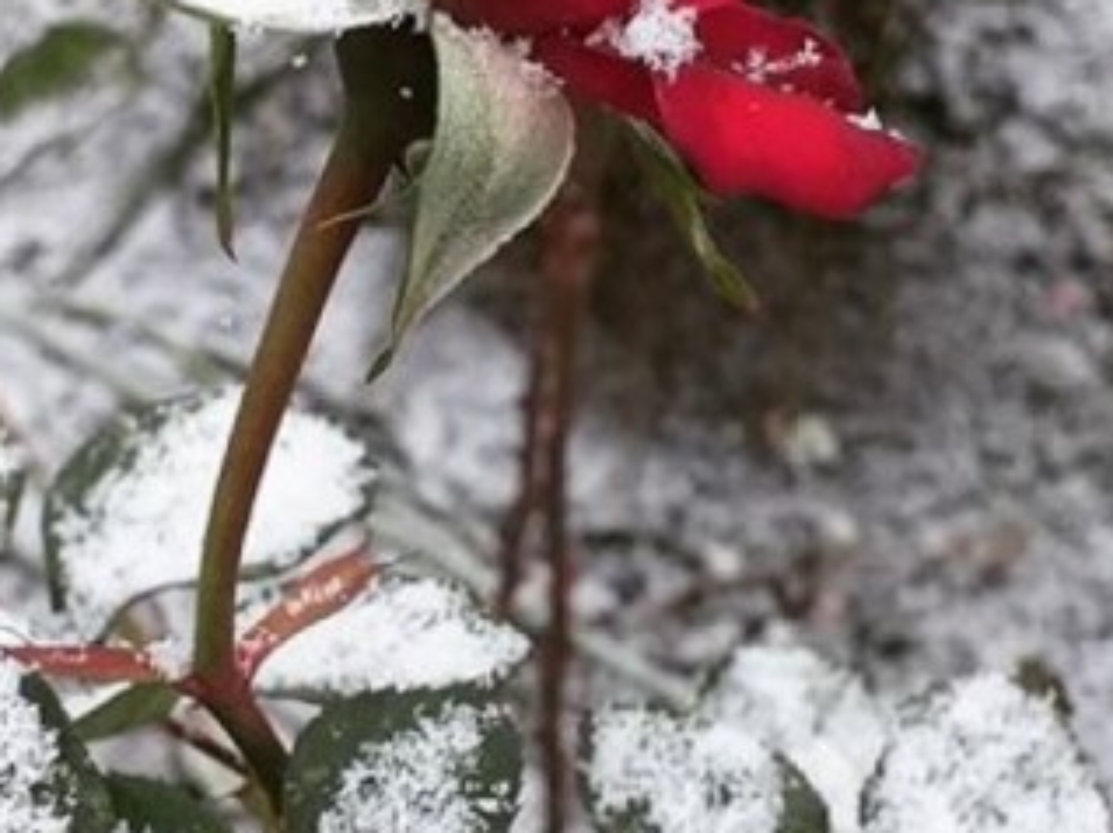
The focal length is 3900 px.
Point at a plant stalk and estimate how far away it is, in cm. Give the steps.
Pixel: (288, 351)
Opposite edges: (211, 708), (386, 29)
Size in pixels = √((386 - 211)² + (708 - 29)²) = 701 px
Physical size ≈ 5.8 cm
Depth = focal length · physical size / size in pixels = 3900 · 5.8 / 701 = 32.3 cm
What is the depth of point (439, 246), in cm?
30.9
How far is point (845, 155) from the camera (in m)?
0.317
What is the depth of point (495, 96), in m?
0.314
